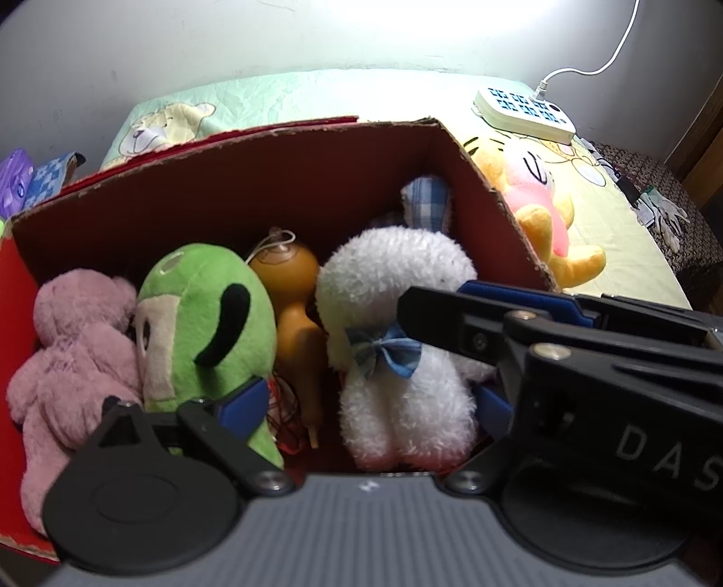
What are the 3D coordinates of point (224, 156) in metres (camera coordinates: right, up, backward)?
(-0.080, 0.078, -0.159)

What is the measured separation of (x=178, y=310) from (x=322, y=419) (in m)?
0.108

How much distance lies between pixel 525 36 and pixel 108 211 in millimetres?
733

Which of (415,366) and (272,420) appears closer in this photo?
(415,366)

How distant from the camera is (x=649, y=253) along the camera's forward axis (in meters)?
0.358

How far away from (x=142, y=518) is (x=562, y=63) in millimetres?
882

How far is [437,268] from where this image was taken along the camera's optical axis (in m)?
0.145

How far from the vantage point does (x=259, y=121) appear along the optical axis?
37.4 cm

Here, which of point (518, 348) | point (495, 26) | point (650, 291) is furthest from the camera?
point (495, 26)

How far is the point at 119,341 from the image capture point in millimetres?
135

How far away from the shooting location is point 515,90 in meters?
0.530

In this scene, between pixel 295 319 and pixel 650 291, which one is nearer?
pixel 295 319

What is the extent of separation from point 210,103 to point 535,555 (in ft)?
1.819

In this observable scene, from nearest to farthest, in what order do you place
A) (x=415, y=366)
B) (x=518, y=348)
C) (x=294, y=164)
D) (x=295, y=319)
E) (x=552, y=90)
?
(x=518, y=348) → (x=415, y=366) → (x=294, y=164) → (x=295, y=319) → (x=552, y=90)

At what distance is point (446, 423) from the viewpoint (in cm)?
12.8

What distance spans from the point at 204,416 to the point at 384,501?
0.194 feet

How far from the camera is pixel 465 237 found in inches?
7.44

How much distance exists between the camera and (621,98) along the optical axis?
2.035 feet

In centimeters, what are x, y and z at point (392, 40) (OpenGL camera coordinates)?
(3.3, 44.8, -45.3)

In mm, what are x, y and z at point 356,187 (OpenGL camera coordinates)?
(-10, 73, -209)

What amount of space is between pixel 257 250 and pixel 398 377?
0.123 m

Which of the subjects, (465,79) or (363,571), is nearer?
(363,571)

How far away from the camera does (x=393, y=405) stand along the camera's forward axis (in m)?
0.137
